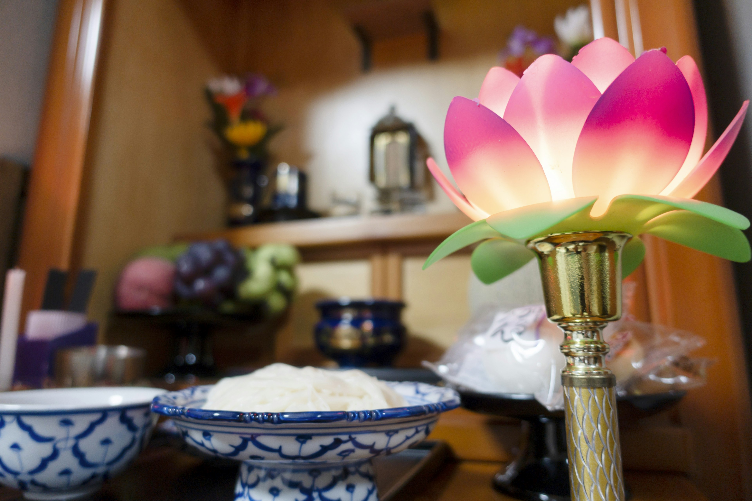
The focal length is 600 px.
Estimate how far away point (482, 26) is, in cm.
77.5
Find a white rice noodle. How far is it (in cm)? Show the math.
Location: (301, 390)
Edge pixels: (209, 392), (400, 395)
Size in the image = √((400 - 209)² + (395 - 392)²) = 191 px
True size ≈ 10.2 cm
Distance from the camera = focal length · true size / size in the image = 600 · 10.2 / 191 = 32.0 cm
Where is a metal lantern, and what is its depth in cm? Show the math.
Location: (398, 165)
Edge pixels: (392, 106), (403, 211)
Size in the image = √((403 - 392)² + (211 - 106)²) = 106 px
True size ≈ 12.6 cm
Distance from the camera = focal length · true size / size in the image = 600 · 12.6 / 106 = 71.3 cm
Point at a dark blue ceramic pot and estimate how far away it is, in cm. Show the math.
Location: (360, 331)
Edge pixels: (315, 329), (405, 333)
Size in the image = √((405 - 315)² + (333 - 329)²) = 90 px
True size ≈ 8.7 cm
Distance from the camera = focal length · true size / size in the image = 600 · 8.7 / 90 = 58.0 cm
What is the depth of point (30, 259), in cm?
55.9
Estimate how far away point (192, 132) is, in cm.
78.3
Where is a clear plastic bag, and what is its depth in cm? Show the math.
Location: (540, 358)
Edge pixels: (423, 363), (708, 360)
Size in the image = √((708 - 423)² + (363 - 360)²) = 285 px
True size ≈ 17.6 cm
Distance from the camera = focal length · true size / size in the image = 600 · 17.6 / 285 = 37.1 cm
